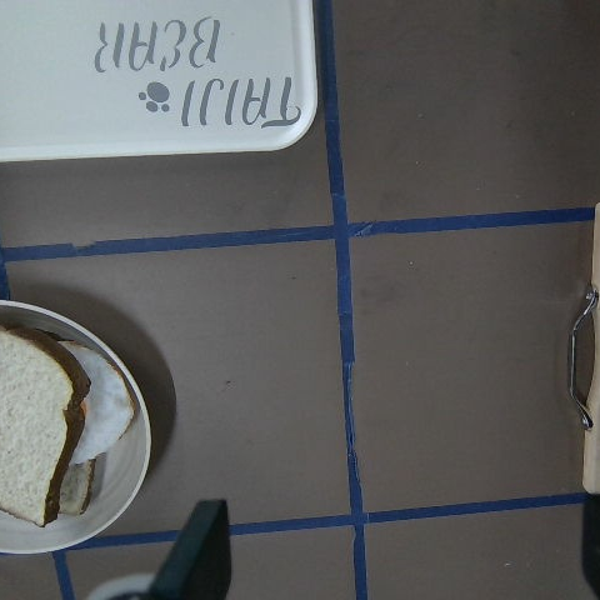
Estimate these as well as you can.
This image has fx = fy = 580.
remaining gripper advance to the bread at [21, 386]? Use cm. 22 centimeters
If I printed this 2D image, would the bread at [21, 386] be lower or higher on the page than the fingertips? higher
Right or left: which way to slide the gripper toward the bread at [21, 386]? left
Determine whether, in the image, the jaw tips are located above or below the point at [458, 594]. above
